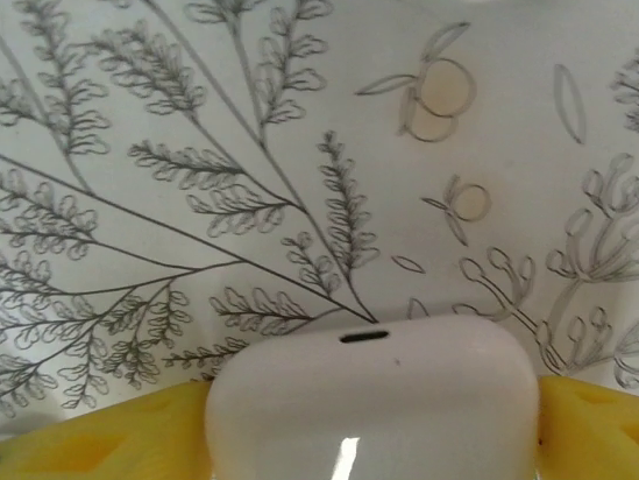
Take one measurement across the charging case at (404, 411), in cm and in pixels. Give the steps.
Real span ~ 5.7 cm
Endpoints: (206, 411), (537, 411)
Span in pixels = 537 - 206 = 331 px
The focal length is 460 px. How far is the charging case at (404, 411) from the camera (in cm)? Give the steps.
Distance from the camera = focal length * real span / span in pixels = 460 * 5.7 / 331 = 7.9 cm
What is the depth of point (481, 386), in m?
0.073
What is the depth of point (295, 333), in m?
0.088
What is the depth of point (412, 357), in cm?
7.4
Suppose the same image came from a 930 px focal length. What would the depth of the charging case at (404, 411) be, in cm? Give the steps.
Distance from the camera = focal length * real span / span in pixels = 930 * 5.7 / 331 = 16.0 cm
